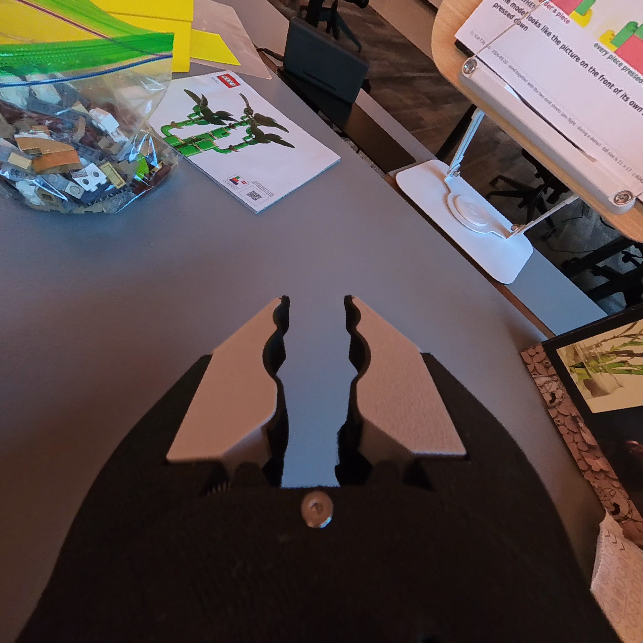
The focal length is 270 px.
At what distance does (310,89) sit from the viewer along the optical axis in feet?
1.435

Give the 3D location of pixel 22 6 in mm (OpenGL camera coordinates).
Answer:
(-147, 155, -133)

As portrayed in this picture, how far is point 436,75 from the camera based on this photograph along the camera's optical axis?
328.4 centimetres

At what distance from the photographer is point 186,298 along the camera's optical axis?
0.205 metres

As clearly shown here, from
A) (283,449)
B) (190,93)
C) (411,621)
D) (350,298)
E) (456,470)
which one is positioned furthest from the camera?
(190,93)

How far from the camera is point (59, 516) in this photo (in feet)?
0.434

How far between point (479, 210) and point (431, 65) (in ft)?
14.554

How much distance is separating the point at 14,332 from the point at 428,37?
5.706 m

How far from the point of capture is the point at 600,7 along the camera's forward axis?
22.7 centimetres

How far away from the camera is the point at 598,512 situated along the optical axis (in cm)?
24.5

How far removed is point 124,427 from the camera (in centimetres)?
15.7

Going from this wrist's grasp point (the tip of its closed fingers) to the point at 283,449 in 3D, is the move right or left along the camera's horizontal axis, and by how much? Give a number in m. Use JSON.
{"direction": "left", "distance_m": 0.023}

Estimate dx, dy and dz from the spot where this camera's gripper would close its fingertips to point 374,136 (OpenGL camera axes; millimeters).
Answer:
(87, 287, -283)

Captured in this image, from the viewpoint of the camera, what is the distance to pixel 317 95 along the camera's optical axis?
43.4 cm

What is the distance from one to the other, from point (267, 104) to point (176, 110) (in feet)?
0.423

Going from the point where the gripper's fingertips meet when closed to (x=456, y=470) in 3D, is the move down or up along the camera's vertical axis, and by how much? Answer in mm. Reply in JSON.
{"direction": "down", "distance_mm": 46}

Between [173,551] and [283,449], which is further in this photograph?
[283,449]

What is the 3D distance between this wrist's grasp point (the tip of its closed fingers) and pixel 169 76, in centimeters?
18.0

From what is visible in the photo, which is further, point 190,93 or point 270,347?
point 190,93

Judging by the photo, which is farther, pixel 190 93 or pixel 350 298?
pixel 190 93

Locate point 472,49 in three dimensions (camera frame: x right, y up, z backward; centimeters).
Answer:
(14.9, 27.0, -26.8)

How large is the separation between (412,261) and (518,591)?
0.314 metres

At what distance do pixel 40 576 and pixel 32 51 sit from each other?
0.803 feet

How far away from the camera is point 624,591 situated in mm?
192

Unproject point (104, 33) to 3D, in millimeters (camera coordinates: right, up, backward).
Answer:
(-119, 158, -148)

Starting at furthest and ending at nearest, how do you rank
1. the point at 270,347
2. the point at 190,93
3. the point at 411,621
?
the point at 190,93 > the point at 270,347 > the point at 411,621

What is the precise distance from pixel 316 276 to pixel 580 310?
16.67 inches
